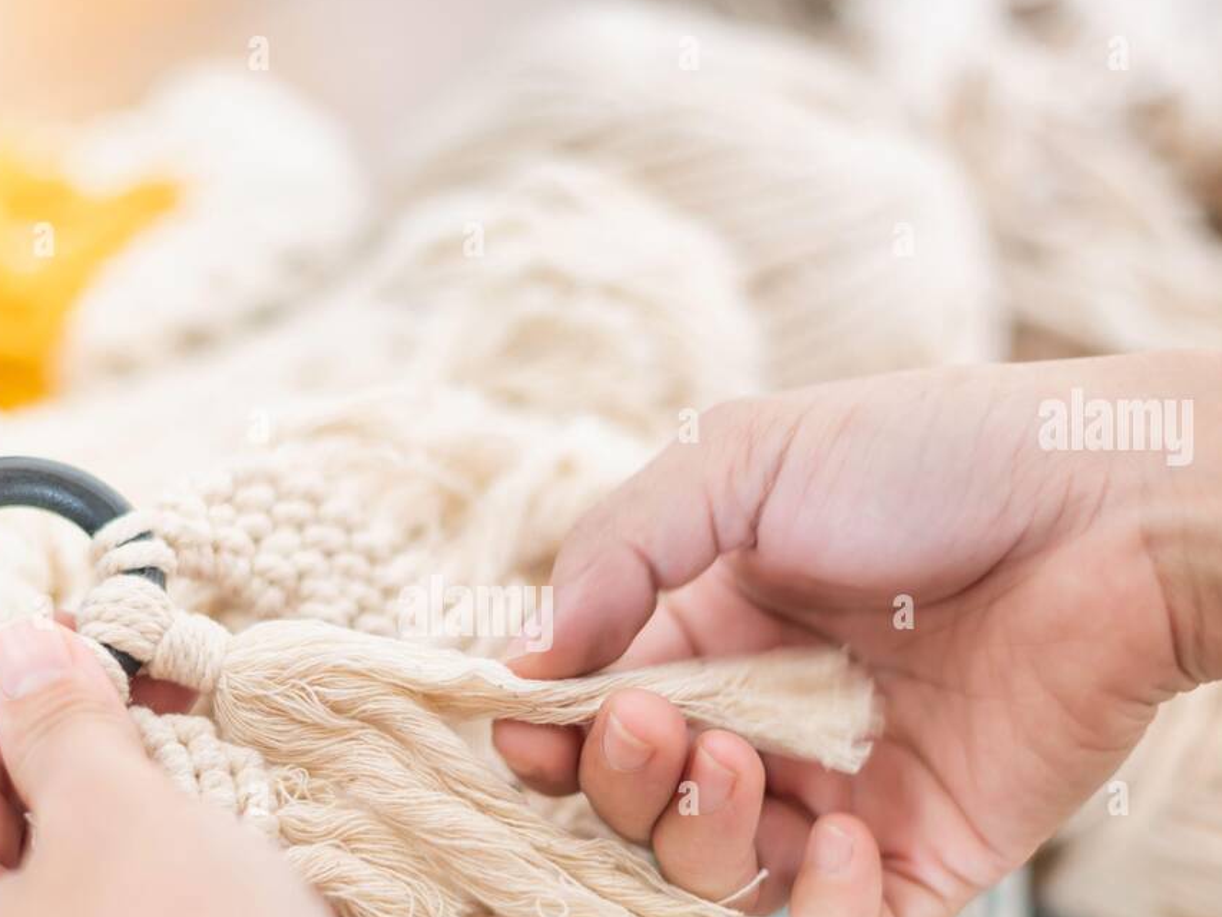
### How long is the knotted macrame knot seen at [146, 612] at its longest point? Tell me briefly.
around 3.3 centimeters

### How far does the camera sit from the macrame fringe tassel seen at [456, 805]? Tell me briefly.
About 31.7 centimeters.

